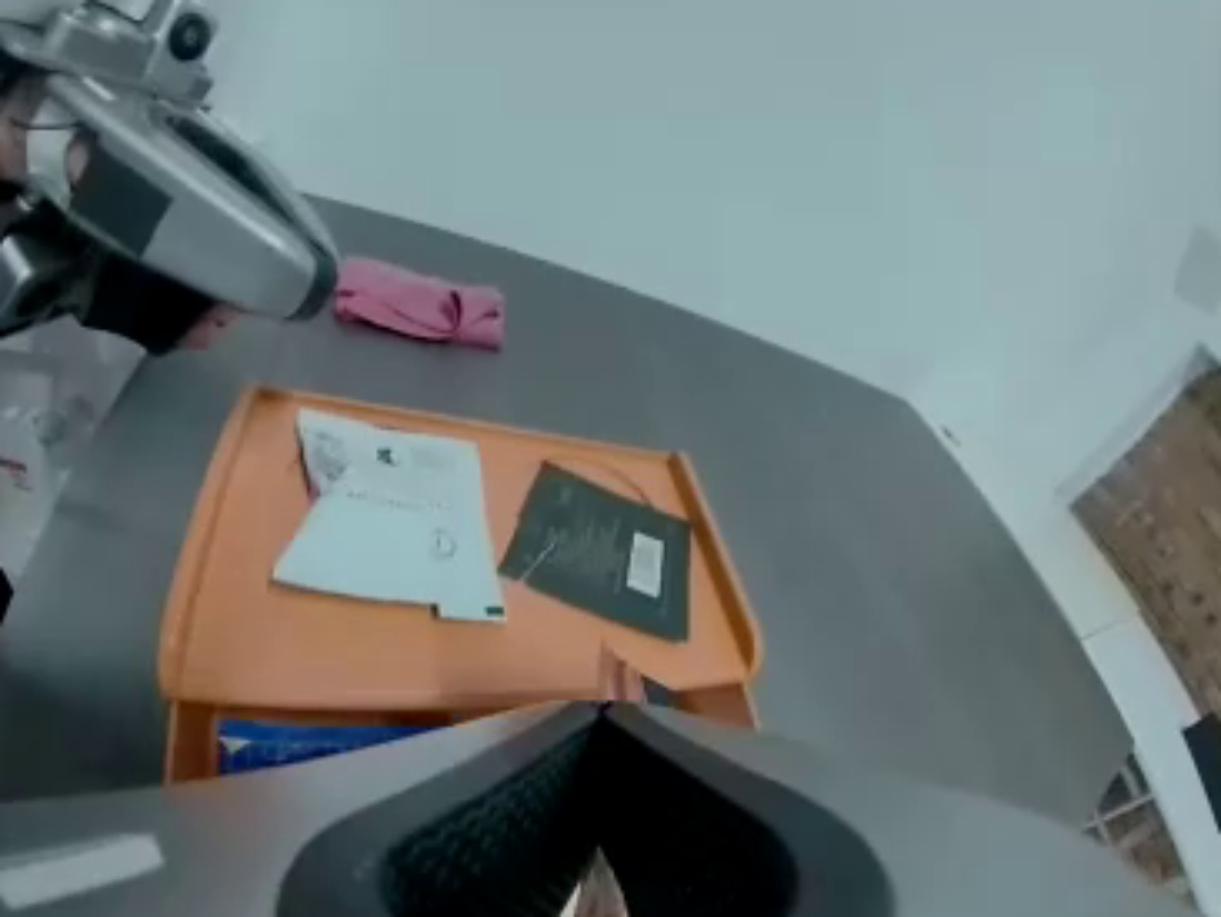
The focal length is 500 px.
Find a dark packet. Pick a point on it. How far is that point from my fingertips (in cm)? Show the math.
Where the fingertips would meet: at (582, 704), depth ~ 10.7 cm
Dark packet: at (608, 548), depth ~ 23.6 cm
Ahead = object depth - fingertip depth = 23.6 - 10.7 = 12.9 cm
Right of the fingertips ~ 0.5 cm
Down from the fingertips ~ -1.4 cm
Straight-line distance = sqrt(ahead**2 + right**2 + down**2) = sqrt(12.9**2 + 0.5**2 + (-1.4)**2) = 13.0 cm
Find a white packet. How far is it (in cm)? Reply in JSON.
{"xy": [381, 525], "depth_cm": 17.4}
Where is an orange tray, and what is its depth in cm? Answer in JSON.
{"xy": [211, 531], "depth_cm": 15.2}
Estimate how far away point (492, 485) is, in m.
0.233
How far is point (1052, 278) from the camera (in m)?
0.816
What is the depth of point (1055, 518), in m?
1.022
